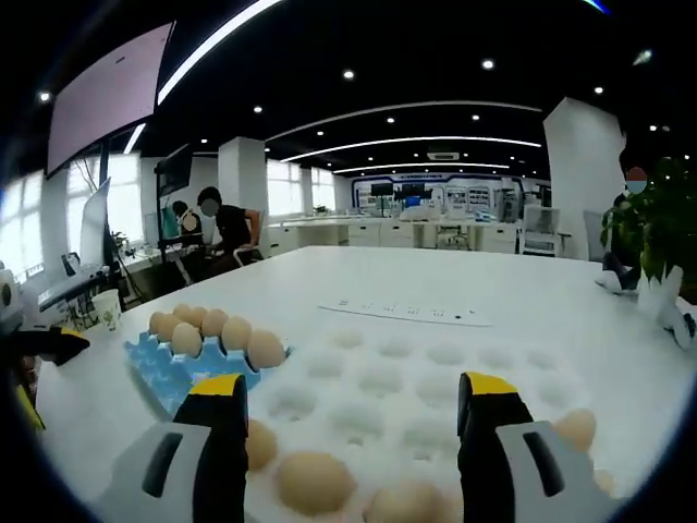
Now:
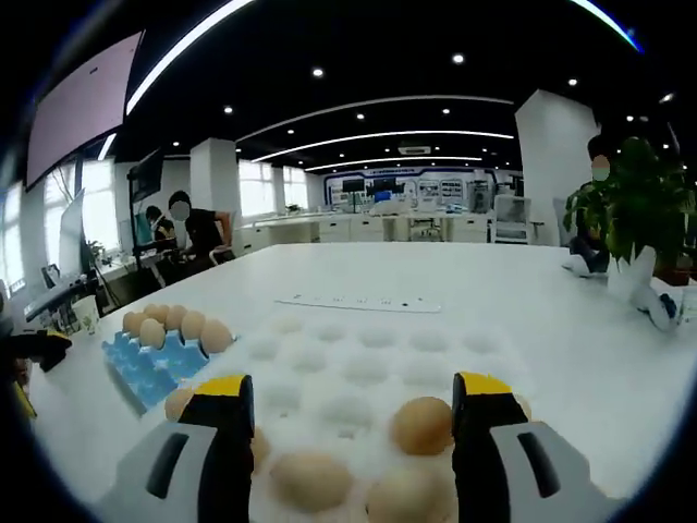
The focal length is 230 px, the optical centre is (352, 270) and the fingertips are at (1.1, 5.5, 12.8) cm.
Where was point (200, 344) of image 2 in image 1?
[247, 356]
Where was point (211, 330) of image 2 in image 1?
[260, 341]
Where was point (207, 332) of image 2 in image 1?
[255, 343]
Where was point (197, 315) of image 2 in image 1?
[241, 322]
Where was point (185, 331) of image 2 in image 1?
[227, 340]
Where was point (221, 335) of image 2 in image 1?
[271, 346]
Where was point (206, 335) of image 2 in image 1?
[253, 345]
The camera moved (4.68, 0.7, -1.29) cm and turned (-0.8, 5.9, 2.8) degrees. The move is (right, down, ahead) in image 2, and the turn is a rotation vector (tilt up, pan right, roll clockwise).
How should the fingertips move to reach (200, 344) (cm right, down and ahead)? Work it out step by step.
Match in image 1: (247, 356)
Lens distortion: too large to triangulate
Estimated depth ≈ 21.4 cm
Right of the camera ≈ -17.4 cm
Down from the camera ≈ 8.6 cm
From the fingertips = (right, down, depth) - fingertips = (-17.4, 8.6, 21.4) - (1.1, 5.5, 12.8) = (-18.5, 3.1, 8.6) cm
Between the fingers? no
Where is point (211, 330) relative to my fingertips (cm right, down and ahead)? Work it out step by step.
Match in image 1: (260, 341)
Lens distortion: too large to triangulate
Estimated depth ≈ 21.7 cm
Right of the camera ≈ -15.7 cm
Down from the camera ≈ 6.7 cm
From the fingertips = (right, down, depth) - fingertips = (-15.7, 6.7, 21.7) - (1.1, 5.5, 12.8) = (-16.8, 1.2, 8.9) cm
Between the fingers? no
